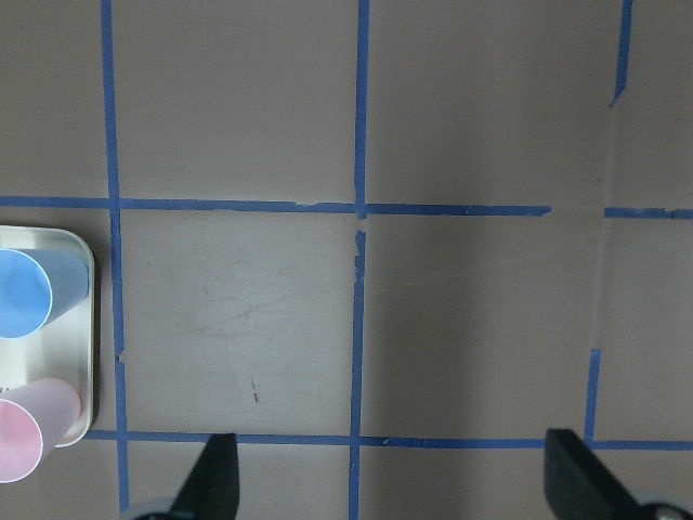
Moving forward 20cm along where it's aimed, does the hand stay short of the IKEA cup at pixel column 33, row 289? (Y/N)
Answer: Y.
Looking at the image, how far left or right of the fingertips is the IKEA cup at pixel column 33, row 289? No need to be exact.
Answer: 32cm to the left.
